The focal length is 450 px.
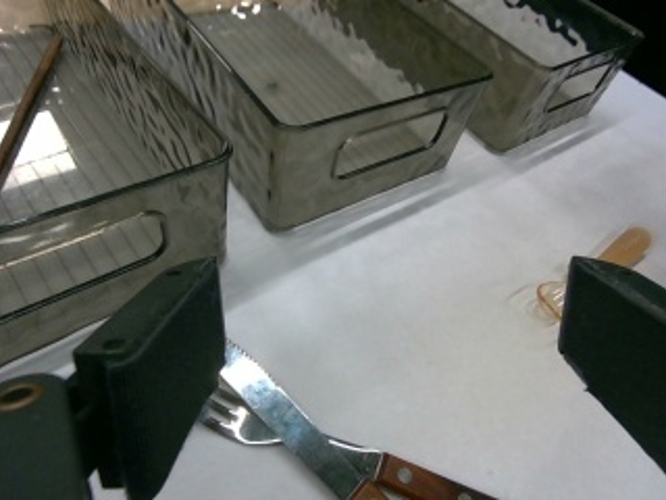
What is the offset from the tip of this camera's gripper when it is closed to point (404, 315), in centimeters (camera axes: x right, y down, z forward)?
(2.3, 2.8, 13.2)

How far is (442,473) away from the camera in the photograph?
197 mm

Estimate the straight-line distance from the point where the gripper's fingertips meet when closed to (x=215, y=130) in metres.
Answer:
0.120

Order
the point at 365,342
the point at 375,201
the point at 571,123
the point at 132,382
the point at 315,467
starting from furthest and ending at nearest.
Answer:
the point at 571,123 → the point at 375,201 → the point at 365,342 → the point at 315,467 → the point at 132,382

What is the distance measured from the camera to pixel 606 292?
0.080m

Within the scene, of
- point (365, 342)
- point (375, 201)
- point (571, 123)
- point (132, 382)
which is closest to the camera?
point (132, 382)

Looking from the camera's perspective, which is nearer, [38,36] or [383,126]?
[383,126]

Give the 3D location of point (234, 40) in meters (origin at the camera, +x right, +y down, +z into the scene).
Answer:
(-0.082, -0.175, 0.382)

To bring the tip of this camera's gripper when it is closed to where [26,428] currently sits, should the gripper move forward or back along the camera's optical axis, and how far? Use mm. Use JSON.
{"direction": "back", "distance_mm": 56}

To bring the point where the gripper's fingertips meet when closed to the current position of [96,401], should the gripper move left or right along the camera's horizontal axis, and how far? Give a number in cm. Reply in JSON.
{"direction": "left", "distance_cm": 4.9}

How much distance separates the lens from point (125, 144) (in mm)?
283

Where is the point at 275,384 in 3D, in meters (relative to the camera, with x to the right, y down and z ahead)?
(-0.026, 0.062, 0.210)

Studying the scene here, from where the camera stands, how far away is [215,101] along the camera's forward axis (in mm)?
257

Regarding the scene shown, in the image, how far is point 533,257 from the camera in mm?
289

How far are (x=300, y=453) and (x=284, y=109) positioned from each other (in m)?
0.239

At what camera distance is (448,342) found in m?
0.238

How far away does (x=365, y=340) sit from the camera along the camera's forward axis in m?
0.231

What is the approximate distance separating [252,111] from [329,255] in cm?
8.9

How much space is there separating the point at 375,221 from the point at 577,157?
0.685 feet

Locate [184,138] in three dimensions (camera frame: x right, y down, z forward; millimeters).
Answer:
(-72, -54, 224)

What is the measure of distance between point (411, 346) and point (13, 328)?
173 mm

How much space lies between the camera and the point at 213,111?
26.4cm

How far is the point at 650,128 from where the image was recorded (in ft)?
1.394

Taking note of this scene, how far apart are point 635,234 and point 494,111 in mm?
133

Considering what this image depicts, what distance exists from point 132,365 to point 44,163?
25.0 centimetres

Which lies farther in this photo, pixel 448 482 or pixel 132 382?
pixel 448 482
